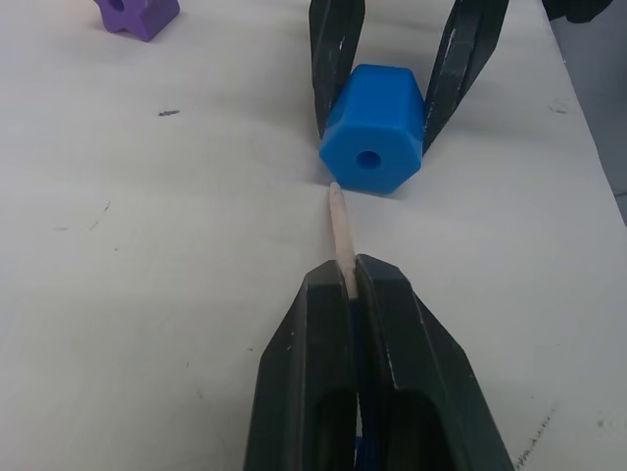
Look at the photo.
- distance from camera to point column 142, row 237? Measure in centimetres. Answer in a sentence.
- Measured from the camera, point column 142, row 237 is 11.5 cm away.
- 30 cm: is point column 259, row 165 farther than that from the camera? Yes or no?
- no
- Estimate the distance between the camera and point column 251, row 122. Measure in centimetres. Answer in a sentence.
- The depth at point column 251, row 122 is 14.5 cm.
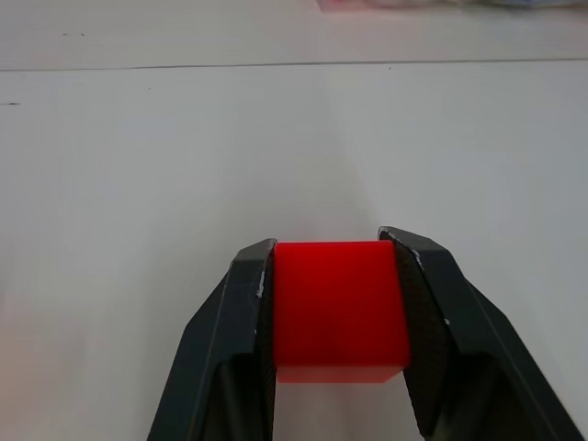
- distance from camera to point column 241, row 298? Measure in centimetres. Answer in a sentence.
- Measured from the camera, point column 241, row 298 is 6.6 cm away.
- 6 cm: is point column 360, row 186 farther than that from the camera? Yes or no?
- yes
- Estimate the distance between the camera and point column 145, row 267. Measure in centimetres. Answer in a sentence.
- The depth at point column 145, row 267 is 11.9 cm.
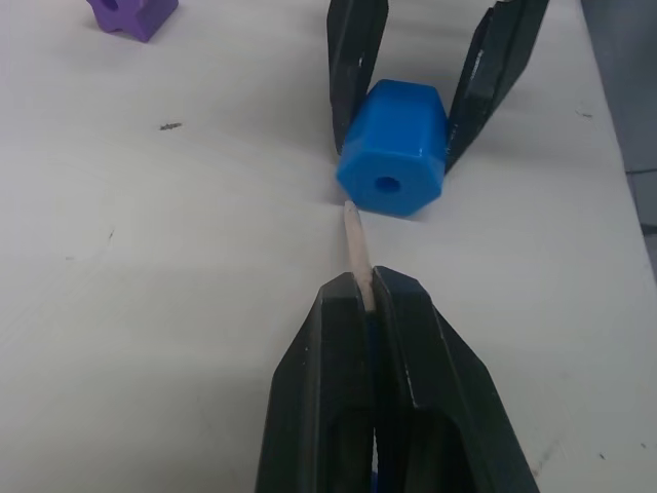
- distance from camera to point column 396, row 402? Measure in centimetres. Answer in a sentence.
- Measured from the camera, point column 396, row 402 is 6.1 cm away.
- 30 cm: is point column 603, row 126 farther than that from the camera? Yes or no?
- no
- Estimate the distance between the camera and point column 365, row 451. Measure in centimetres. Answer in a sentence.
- The depth at point column 365, row 451 is 5.6 cm.
